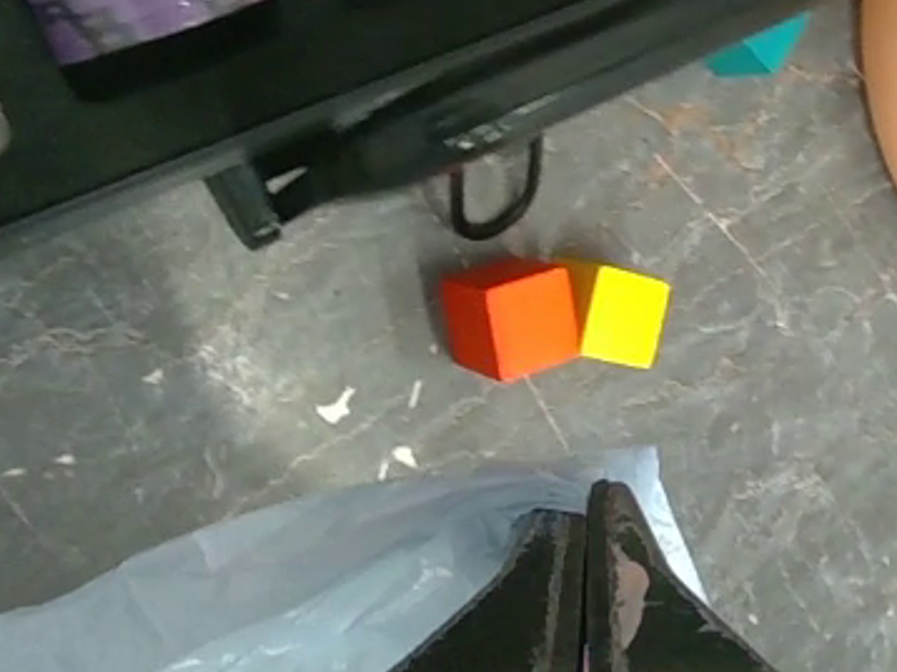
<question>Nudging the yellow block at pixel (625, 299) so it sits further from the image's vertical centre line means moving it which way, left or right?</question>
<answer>right</answer>
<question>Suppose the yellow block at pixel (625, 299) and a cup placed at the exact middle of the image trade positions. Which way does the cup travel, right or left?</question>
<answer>right</answer>
